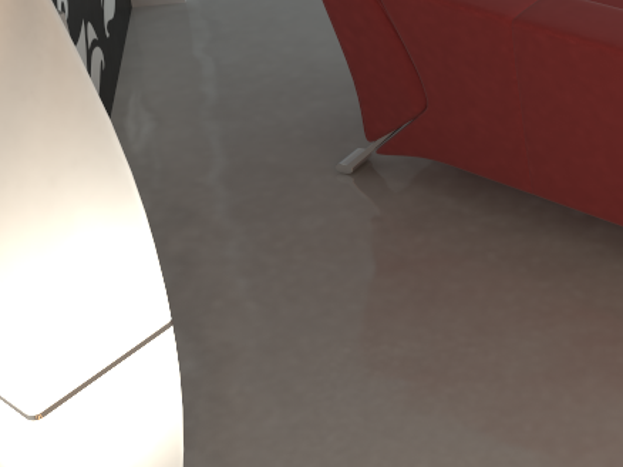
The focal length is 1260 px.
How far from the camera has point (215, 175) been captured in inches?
150

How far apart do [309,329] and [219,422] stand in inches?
14.5

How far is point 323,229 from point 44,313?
2.07 meters

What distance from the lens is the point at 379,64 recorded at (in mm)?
3348

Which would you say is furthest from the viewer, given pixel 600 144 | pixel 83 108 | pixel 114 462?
pixel 600 144

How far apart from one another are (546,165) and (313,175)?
82 centimetres

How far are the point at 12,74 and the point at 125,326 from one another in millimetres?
387

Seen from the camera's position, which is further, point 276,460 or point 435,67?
point 435,67

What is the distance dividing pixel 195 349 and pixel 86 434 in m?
1.56

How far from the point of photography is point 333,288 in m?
3.35

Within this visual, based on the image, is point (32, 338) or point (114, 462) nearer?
point (32, 338)

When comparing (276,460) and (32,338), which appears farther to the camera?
(276,460)

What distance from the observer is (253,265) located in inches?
136

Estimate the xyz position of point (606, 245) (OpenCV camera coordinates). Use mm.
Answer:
(802, 33, 3383)

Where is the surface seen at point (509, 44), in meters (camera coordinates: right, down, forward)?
(0.47, -0.45, 2.98)

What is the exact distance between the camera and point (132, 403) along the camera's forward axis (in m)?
1.69

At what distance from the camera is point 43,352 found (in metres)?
1.54

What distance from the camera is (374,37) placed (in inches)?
129

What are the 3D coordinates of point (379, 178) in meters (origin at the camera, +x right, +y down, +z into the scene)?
(0.20, -0.16, 3.73)

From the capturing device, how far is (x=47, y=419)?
5.21ft

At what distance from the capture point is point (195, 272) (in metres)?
3.46

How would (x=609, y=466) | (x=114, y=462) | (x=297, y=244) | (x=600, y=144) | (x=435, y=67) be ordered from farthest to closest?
(x=297, y=244) → (x=435, y=67) → (x=600, y=144) → (x=609, y=466) → (x=114, y=462)

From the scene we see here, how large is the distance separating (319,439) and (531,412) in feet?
1.63
